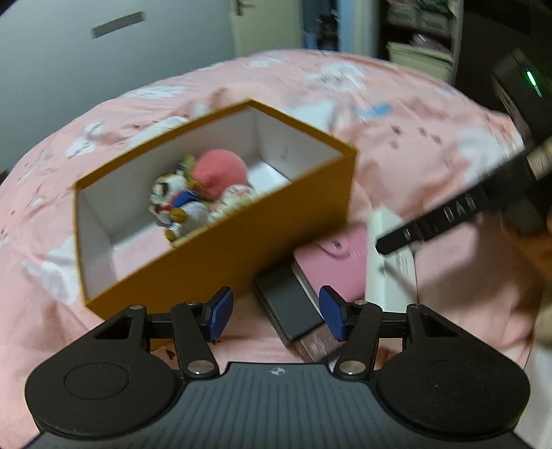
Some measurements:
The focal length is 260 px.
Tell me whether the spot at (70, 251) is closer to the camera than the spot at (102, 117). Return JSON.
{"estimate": true}
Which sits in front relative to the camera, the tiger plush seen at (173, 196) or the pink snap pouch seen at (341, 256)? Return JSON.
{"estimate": "pink snap pouch"}
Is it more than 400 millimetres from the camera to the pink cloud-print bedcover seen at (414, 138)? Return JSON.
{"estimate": false}
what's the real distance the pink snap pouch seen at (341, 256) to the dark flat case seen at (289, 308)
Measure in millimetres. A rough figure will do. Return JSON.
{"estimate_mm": 78}
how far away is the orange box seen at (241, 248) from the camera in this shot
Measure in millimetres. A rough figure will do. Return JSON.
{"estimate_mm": 233}
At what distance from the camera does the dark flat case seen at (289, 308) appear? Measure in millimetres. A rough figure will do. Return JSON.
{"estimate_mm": 246}
